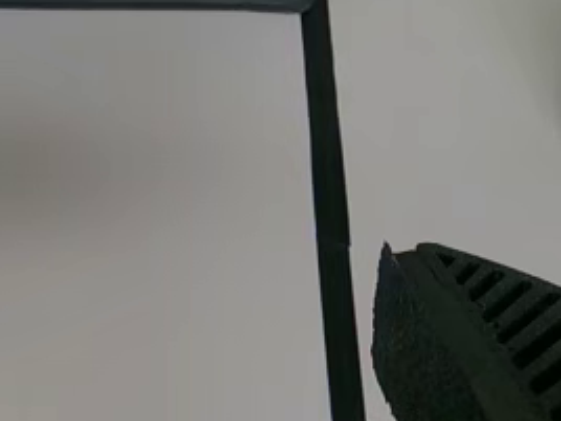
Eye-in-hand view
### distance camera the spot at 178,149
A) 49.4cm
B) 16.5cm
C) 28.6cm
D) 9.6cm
A

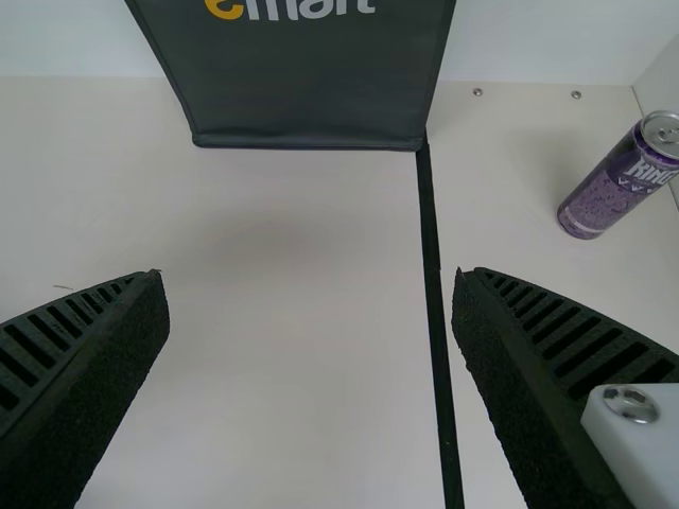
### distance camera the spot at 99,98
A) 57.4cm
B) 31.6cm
A

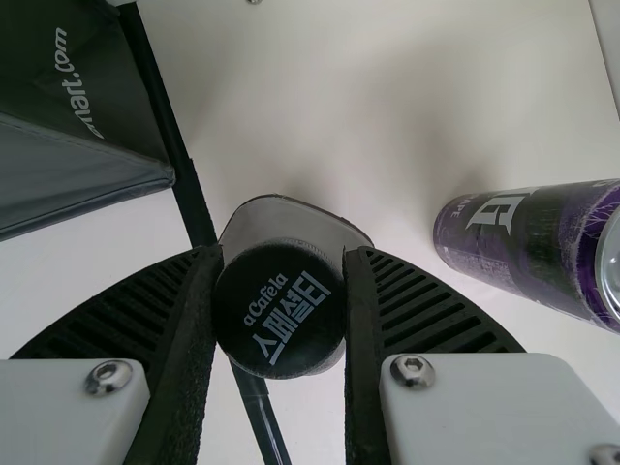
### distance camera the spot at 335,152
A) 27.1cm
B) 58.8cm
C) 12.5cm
A

